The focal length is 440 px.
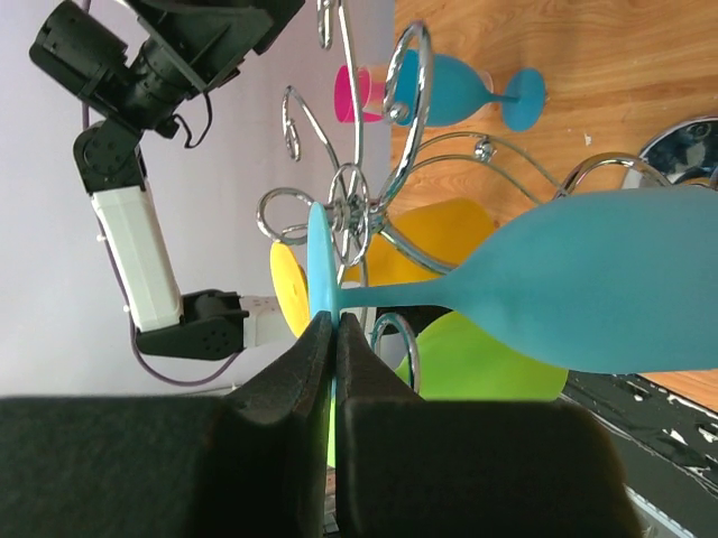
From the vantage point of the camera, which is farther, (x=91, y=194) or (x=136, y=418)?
(x=91, y=194)

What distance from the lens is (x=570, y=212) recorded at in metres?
0.145

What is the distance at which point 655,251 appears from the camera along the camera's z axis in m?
0.129

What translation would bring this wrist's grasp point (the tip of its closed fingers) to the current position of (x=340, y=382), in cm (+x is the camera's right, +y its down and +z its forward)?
(0.3, 0.3, -6.3)

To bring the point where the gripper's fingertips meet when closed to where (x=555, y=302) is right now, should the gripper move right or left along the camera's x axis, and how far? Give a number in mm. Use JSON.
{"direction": "right", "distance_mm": 69}

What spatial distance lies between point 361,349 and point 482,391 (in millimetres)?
197

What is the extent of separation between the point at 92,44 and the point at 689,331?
49.2 cm

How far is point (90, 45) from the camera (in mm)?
399

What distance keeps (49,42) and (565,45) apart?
1.700ft

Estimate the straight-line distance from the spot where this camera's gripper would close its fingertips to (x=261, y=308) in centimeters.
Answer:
46.4

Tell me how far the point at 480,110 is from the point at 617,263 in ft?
1.792

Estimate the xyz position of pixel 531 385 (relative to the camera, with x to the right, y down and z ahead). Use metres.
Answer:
(0.114, 0.078, 0.283)

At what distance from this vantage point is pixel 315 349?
107 millimetres

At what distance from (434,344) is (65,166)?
2.505 ft

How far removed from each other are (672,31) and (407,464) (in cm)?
49.0

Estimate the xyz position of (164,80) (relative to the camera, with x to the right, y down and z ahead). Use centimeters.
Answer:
(-18.4, -17.9, 41.7)

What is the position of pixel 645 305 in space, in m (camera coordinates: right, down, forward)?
(0.086, 0.012, 0.128)

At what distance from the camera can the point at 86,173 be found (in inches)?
17.63

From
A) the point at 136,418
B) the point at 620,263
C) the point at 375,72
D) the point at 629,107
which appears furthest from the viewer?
the point at 375,72

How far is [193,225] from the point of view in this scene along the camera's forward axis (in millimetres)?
855

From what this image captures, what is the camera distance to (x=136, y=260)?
0.497 meters

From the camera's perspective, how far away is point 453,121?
0.500 m

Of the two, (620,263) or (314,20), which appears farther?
(314,20)

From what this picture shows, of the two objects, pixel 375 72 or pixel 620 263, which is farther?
pixel 375 72

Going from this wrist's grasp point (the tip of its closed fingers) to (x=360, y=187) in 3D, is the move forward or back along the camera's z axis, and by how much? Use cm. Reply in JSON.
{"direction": "forward", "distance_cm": 8.3}

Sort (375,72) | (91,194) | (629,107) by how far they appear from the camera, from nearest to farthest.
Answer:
(629,107) < (91,194) < (375,72)

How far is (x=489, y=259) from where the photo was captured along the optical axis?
152mm
